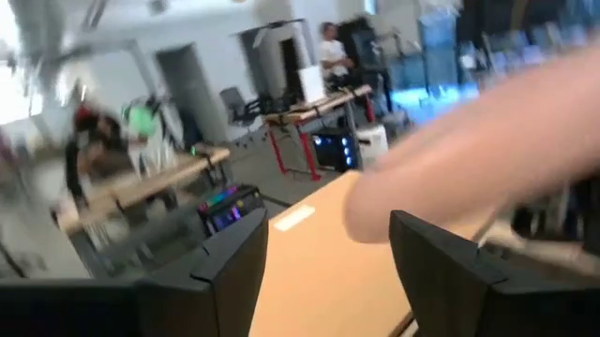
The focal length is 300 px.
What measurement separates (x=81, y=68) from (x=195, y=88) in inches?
59.80

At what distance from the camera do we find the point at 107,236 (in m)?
2.41

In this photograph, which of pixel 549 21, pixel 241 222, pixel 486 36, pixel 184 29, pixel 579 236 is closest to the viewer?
pixel 241 222

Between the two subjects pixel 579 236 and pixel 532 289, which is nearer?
pixel 532 289

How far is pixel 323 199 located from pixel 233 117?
406.1 cm

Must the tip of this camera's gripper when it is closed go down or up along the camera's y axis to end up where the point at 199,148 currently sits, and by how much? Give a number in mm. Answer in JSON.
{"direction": "up", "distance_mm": 235}

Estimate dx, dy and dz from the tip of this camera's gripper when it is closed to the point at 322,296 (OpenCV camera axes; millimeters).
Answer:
(42, 326, 725)

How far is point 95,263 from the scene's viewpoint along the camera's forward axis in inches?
84.20

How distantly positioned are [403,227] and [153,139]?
9.834ft

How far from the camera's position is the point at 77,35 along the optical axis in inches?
157.98

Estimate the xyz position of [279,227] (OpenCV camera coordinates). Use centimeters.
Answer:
(-9.7, 23.3, 127.2)

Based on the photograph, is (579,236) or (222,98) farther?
(222,98)

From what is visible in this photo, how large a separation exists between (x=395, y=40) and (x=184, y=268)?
5231 millimetres

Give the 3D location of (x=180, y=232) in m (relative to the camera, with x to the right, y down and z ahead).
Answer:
(-1.047, 0.523, 2.582)

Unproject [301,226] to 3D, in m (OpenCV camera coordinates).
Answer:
(-0.007, 0.220, 1.222)

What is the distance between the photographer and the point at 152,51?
14.748 feet

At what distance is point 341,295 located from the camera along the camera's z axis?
0.82 m

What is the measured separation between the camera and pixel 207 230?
7.788 ft

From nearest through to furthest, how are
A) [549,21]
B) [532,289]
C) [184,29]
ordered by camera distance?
[532,289], [549,21], [184,29]

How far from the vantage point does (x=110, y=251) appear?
2.20 meters

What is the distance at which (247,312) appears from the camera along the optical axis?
0.08 meters

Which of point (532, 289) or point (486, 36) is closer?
point (532, 289)

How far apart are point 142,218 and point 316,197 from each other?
1780mm

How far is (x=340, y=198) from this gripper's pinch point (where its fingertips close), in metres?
1.25

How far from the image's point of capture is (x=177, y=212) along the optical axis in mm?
2453

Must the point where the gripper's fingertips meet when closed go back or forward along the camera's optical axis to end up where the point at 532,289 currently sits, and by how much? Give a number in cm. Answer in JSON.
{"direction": "back", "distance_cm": 5.8}

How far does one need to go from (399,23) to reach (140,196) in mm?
4293
